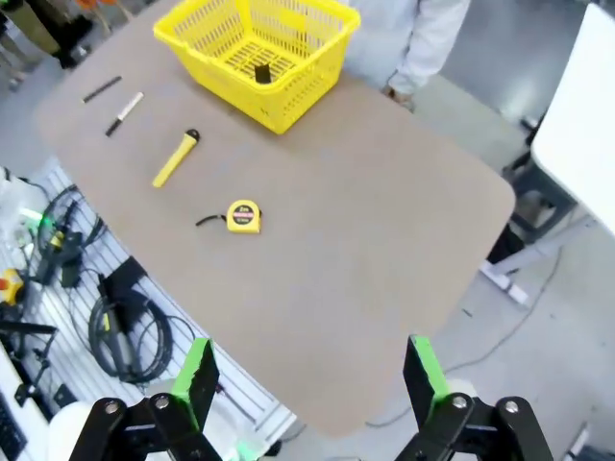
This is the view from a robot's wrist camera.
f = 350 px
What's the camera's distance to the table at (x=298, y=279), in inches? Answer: 23.6
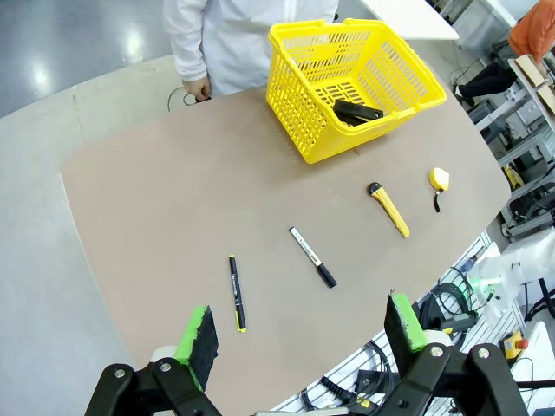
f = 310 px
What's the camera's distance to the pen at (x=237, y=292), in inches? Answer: 20.5
